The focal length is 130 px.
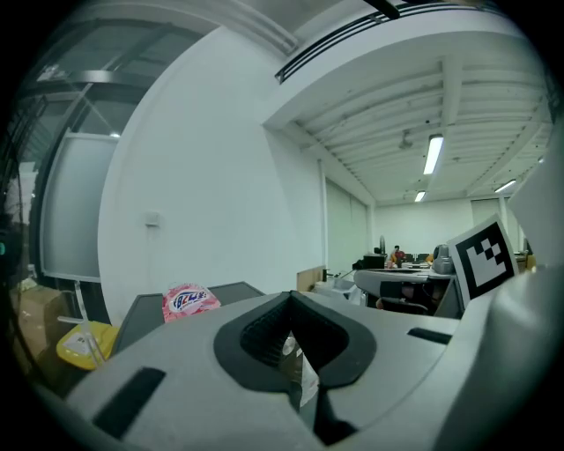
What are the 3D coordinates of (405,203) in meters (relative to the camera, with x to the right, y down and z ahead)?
(4.445, -0.792, 3.900)

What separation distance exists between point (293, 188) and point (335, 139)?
3.744 feet

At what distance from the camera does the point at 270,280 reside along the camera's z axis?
1241 mm

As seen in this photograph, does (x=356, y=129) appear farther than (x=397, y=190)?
No

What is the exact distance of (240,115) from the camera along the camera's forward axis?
3.554ft

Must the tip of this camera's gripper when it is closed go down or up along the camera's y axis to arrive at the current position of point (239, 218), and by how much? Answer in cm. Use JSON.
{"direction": "up", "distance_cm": 11.4}

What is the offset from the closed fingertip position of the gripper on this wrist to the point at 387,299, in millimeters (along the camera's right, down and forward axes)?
(116, 38, 16)

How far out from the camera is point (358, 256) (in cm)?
342.9

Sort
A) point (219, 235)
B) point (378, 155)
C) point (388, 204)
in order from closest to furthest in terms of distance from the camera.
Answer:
point (219, 235), point (378, 155), point (388, 204)

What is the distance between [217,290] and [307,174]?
5.570 feet

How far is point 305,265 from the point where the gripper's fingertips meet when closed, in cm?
159.2

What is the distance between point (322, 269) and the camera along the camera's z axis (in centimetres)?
178.2

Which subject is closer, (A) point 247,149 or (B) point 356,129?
(A) point 247,149

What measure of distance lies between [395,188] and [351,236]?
224.3 cm

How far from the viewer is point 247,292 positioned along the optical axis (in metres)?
0.62

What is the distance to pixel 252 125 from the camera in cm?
118.1

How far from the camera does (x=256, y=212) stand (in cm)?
119.3

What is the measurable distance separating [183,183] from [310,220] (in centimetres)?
144.3

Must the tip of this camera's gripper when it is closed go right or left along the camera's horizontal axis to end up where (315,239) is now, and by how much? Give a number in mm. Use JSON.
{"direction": "right", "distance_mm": 399}

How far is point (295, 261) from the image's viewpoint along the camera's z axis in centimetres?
150.0

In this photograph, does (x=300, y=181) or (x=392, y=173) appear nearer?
(x=300, y=181)

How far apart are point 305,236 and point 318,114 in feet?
5.12

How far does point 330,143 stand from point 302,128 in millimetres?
557

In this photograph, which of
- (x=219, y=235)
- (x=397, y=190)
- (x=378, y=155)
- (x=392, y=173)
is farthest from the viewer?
(x=397, y=190)

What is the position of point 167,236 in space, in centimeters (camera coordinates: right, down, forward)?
(-77.0, 7.4, 70.7)

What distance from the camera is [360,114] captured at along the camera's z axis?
4.059 ft

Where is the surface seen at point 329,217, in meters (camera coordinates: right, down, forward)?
(0.788, -0.147, 2.326)
